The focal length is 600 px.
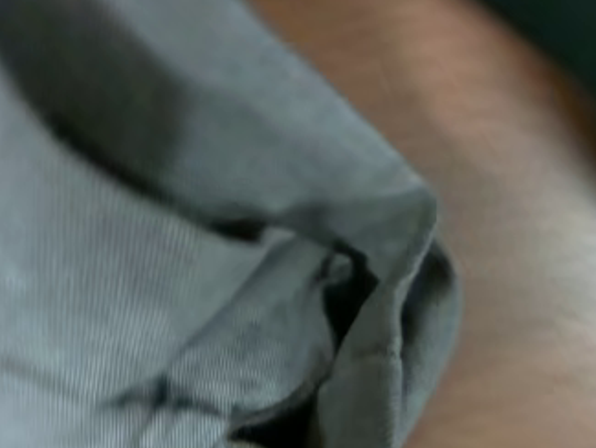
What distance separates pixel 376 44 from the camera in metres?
0.080

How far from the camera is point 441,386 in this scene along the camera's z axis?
9.9cm

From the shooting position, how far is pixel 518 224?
8.9 centimetres

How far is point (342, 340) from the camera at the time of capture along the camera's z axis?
9.4cm

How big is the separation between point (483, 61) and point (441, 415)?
5.9 centimetres

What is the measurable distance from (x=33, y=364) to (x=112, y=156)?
0.037 meters

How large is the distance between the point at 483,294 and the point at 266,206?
0.037 m

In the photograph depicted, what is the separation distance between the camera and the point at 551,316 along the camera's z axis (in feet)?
0.311

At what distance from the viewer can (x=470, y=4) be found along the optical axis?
79mm

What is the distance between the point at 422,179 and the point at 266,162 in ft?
0.074

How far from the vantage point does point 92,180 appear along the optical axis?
0.289 ft

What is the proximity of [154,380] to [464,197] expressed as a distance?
0.187 ft

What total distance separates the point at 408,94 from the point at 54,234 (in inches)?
2.19

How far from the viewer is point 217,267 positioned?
0.297 feet

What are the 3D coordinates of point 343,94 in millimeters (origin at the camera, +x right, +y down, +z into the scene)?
(6, -18, 82)

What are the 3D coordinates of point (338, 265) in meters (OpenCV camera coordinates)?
(0.006, 0.006, 0.092)

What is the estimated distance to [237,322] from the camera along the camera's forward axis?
9.4 cm

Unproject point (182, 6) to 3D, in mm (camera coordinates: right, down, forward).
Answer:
(-15, -29, 80)
